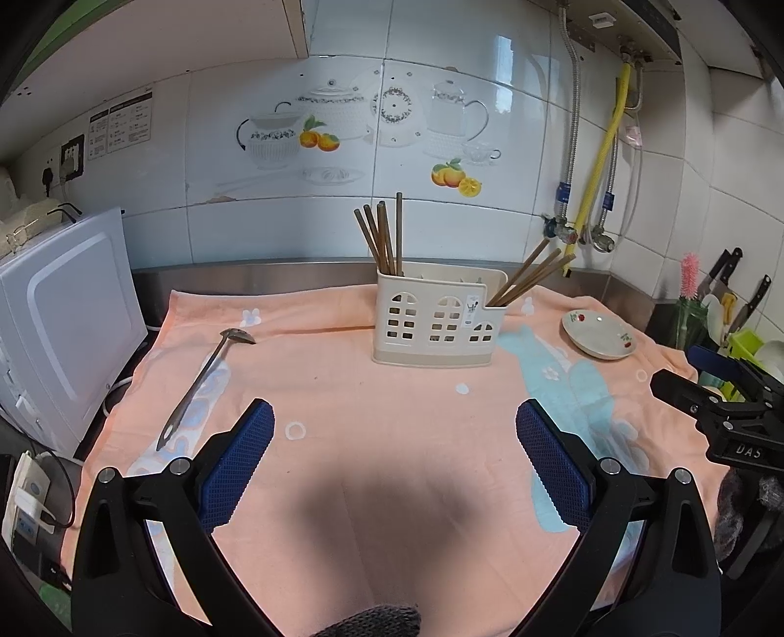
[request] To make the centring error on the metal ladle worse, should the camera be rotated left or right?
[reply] Right
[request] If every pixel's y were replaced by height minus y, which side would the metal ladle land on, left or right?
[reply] Left
